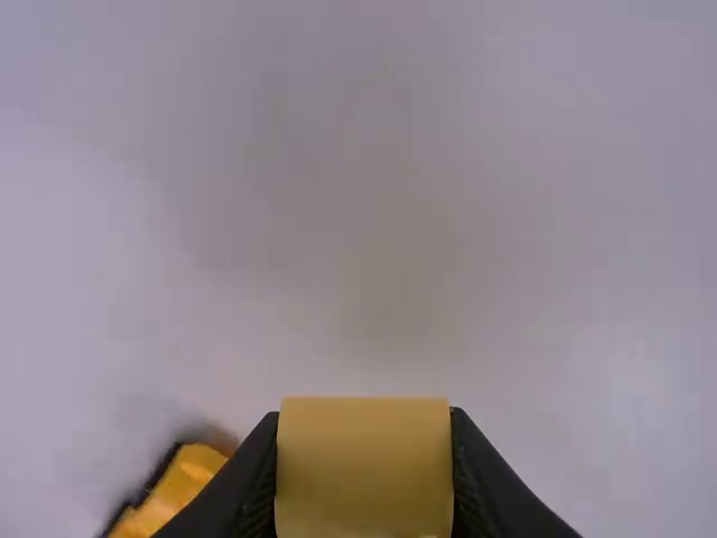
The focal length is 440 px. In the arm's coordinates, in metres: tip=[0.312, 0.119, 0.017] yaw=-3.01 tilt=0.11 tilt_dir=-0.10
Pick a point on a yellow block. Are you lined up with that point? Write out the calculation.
Yellow block: at (365, 464)
Where the gripper would land: (363, 435)
Offset right in the picture ≈ 0.003 m
Offset up in the picture ≈ 0.009 m (measured in the arm's xy plane; from this camera angle, the point appears below the landing spot)
Picture right, in the arm's axes = (cos(yaw), sin(yaw)) = (cos(-3.01), sin(-3.01)) = (-0.991, -0.131)
Picture up, in the arm's axes = (-sin(yaw), cos(yaw)) = (0.131, -0.991)
Move = offset right × picture right + offset up × picture up = 0.003 × (-0.991, -0.131) + 0.009 × (0.131, -0.991) = (-0.002, -0.009) m
Goal = tip + move = (0.312, 0.119) + (-0.002, -0.009) = (0.310, 0.110) m
Distance to move = √((-0.002)² + (-0.009)²) = 0.009 m
Lined up (within 0.02 m)? 0.009 < 0.02, so yes
